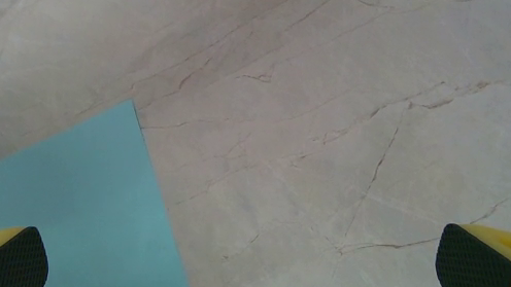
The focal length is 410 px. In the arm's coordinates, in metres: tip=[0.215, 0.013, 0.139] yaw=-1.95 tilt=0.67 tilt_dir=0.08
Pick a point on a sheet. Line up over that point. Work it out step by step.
Sheet: pixel (74, 226)
Going straight down, the gripper lands at: (322, 188)
Gap right in the picture ≈ -0.166 m
Gap up in the picture ≈ -0.029 m
Picture right, in the arm's axes = (cos(yaw), sin(yaw)) = (cos(-1.95), sin(-1.95)) = (-0.370, -0.929)
Picture up, in the arm's axes = (-sin(yaw), cos(yaw)) = (0.929, -0.370)
Move = gap right · picture right + gap up · picture up = -0.166 · (-0.370, -0.929) + (-0.029) · (0.929, -0.370) = (0.034, 0.165) m
New position = tip + move = (0.215, 0.013) + (0.034, 0.165) = (0.249, 0.178) m
Distance to move = √(0.034² + 0.165²) = 0.168 m
Lined up already (within 0.02 m)? 0.168 ≥ 0.02, so no
